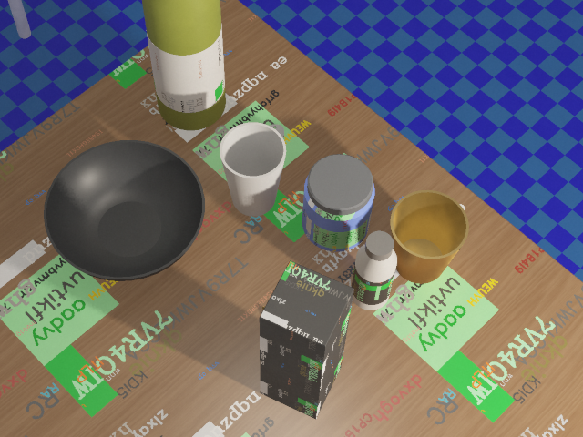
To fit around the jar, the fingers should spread 0.08 m.
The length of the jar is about 0.12 m.
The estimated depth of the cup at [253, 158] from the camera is 1.29 m.
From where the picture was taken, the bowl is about 1.30 m away.
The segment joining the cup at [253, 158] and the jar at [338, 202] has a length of 0.15 m.
